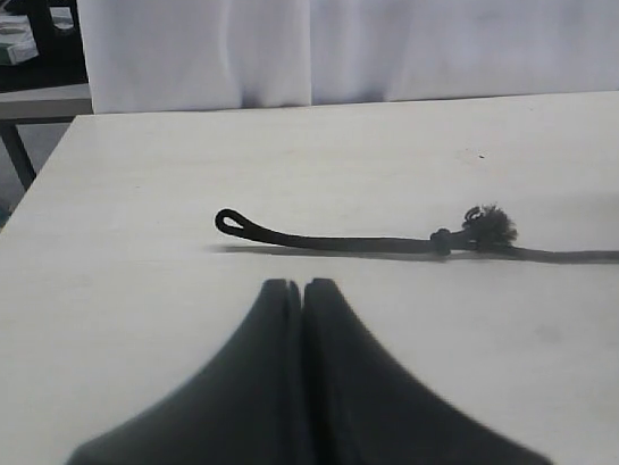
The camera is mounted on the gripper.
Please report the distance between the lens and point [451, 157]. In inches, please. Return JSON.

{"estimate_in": 22.3}

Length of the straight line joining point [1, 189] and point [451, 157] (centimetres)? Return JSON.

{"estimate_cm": 159.2}

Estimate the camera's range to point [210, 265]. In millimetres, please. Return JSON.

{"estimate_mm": 430}

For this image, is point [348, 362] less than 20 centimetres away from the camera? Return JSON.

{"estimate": true}

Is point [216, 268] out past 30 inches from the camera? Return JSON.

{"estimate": false}

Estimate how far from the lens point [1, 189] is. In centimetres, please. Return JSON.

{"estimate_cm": 172.4}

